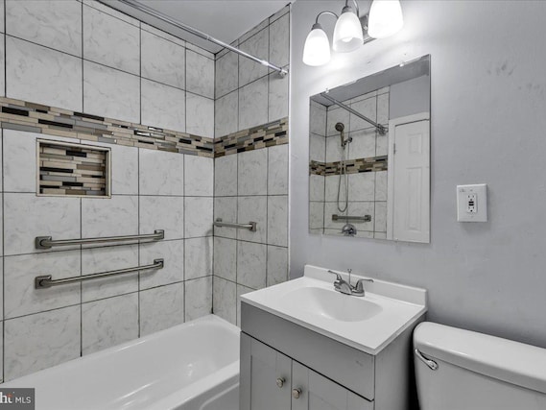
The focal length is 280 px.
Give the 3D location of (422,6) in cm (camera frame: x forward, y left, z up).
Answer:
(107, -58, 77)

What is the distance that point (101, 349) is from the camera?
1648 mm

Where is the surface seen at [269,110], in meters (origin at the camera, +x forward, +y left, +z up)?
(1.71, 0.02, 0.58)

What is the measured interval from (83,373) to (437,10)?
237cm

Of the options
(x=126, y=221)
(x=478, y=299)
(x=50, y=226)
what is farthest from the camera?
(x=126, y=221)

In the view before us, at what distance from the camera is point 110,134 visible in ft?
5.45

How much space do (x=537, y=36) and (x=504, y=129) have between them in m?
0.28

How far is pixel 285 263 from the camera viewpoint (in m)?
1.62

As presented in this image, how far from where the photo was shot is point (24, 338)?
1.41 metres

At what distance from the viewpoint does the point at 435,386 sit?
0.84 metres

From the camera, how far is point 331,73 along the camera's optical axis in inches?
54.2

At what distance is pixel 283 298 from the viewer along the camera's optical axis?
1.19 meters

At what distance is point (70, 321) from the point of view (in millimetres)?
1537

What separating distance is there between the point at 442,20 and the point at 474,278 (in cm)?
94

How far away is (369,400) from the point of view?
79cm

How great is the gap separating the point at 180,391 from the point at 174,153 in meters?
1.40

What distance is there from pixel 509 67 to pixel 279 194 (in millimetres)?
1111

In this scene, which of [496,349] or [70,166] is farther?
[70,166]

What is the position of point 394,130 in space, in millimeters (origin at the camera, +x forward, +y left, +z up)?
(1154, -506, 310)

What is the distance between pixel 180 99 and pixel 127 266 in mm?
1174

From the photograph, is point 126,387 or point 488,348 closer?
point 488,348

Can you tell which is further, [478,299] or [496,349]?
[478,299]

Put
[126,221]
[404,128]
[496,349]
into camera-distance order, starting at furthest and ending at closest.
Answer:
1. [126,221]
2. [404,128]
3. [496,349]
